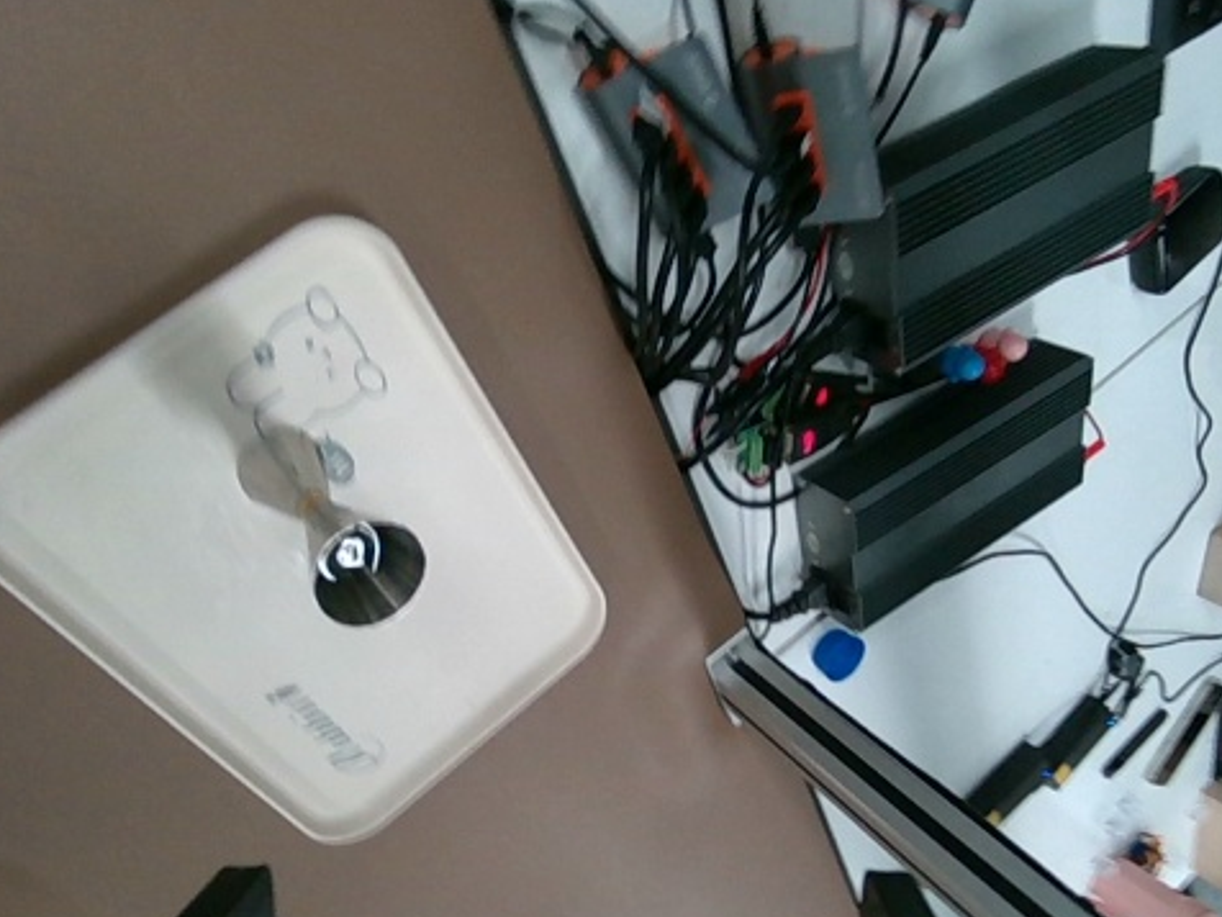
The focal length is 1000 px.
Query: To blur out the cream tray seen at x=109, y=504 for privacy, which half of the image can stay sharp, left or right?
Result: Right
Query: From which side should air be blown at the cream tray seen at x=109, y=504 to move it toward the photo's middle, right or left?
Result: Left
